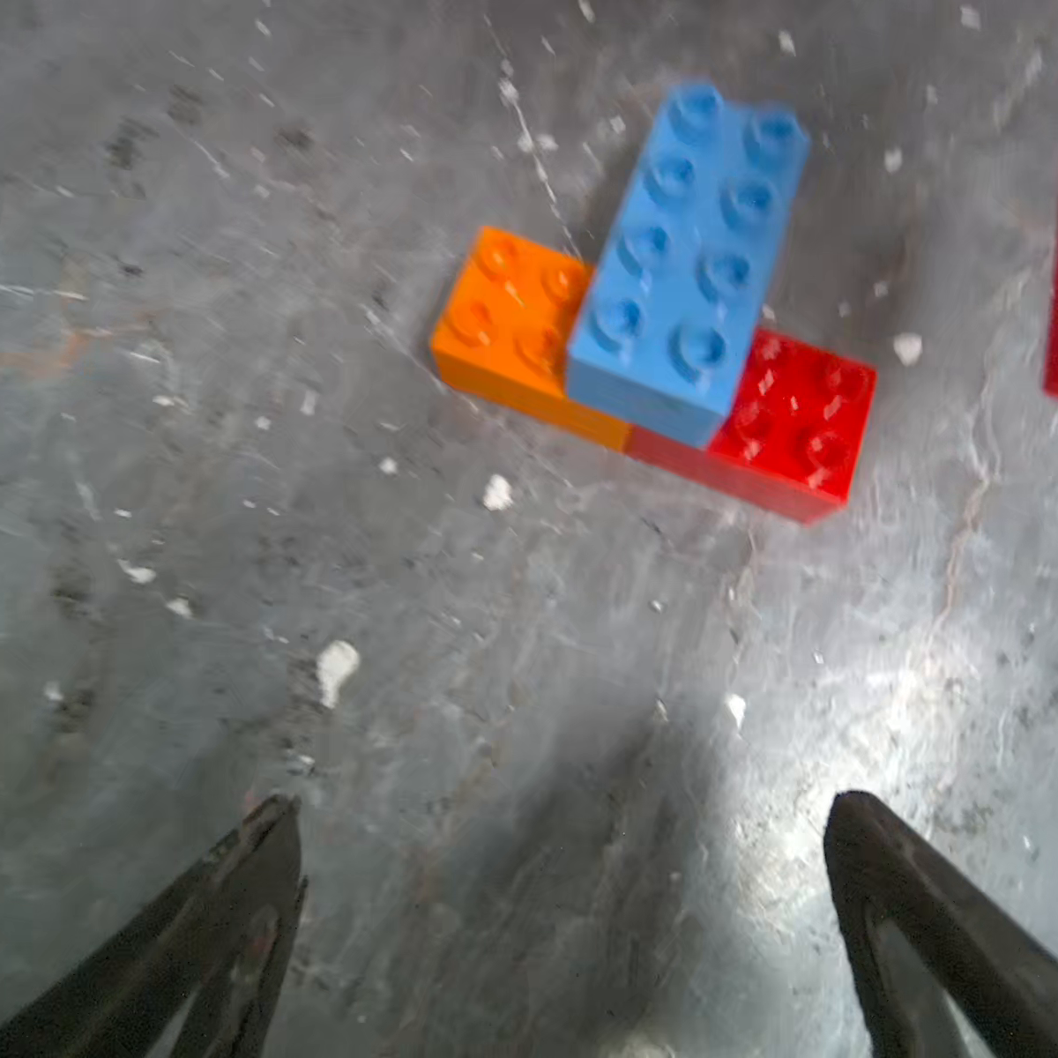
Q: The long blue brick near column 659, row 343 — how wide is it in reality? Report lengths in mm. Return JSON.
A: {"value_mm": 32}
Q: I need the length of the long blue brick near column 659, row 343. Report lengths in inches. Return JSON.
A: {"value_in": 2.6}
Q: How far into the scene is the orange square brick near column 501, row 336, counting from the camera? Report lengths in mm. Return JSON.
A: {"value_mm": 133}
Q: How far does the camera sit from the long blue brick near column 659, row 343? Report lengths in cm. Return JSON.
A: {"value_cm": 11.3}
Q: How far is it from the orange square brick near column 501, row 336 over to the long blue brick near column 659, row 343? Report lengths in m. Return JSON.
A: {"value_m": 0.039}
